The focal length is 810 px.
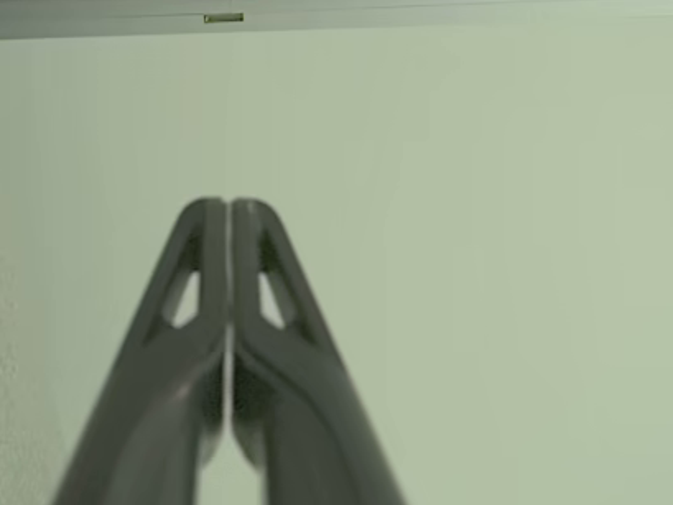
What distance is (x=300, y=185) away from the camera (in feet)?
2.573

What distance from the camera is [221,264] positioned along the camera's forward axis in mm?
92

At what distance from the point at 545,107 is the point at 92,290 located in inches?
19.19

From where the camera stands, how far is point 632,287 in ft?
2.878

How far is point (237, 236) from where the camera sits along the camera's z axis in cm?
9.5

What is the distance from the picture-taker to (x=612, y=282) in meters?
0.871

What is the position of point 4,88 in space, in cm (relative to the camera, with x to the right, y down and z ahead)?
(-30.9, -15.3, 70.5)

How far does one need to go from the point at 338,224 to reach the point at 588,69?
0.266m

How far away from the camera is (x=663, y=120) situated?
2.516 ft

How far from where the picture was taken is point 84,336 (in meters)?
0.878

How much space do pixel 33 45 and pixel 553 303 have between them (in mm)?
582

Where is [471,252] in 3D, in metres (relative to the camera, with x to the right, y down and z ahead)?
(0.131, -0.002, 0.842)

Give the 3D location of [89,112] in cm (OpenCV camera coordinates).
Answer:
(-23.2, -13.2, 72.7)

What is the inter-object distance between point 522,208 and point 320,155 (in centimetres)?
20.3

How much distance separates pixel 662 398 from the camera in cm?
96.9

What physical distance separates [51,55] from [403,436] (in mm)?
595

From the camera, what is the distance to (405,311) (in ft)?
2.891
